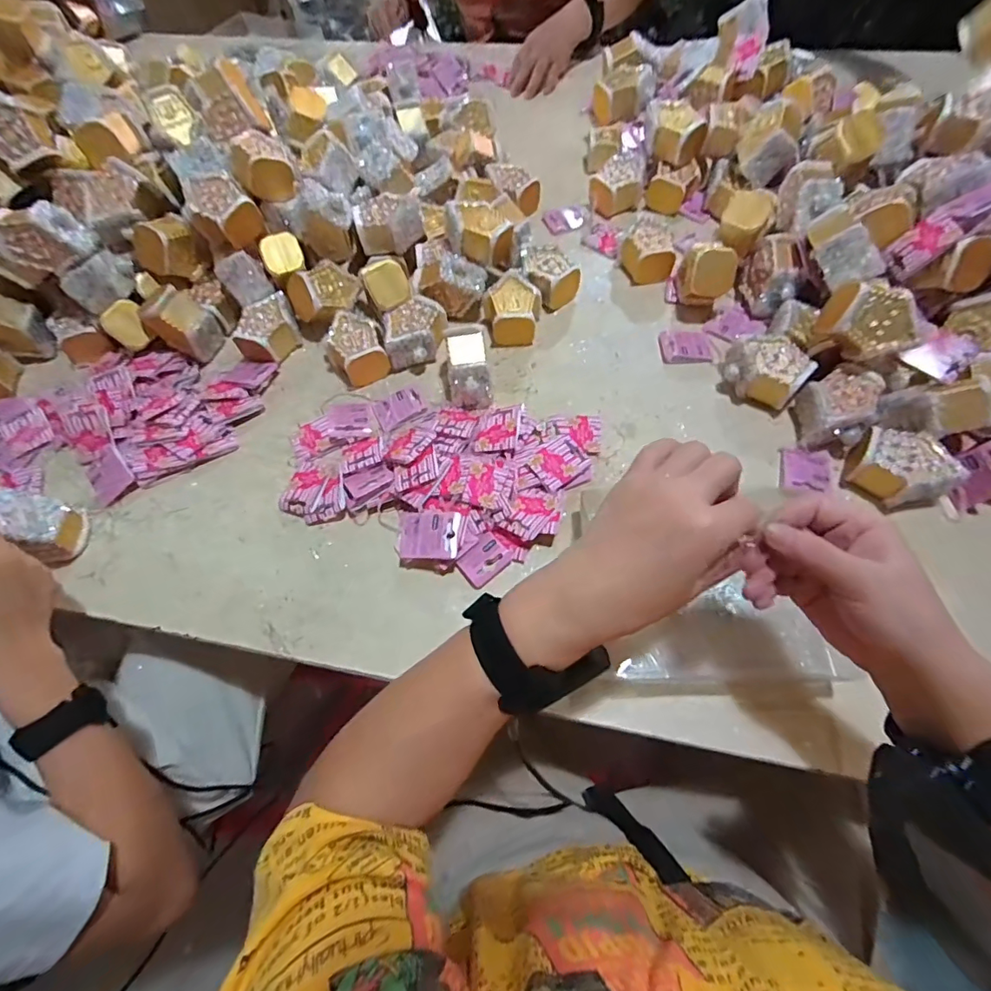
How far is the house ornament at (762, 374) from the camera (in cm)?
54.4
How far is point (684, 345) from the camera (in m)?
0.588
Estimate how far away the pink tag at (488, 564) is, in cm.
47.9
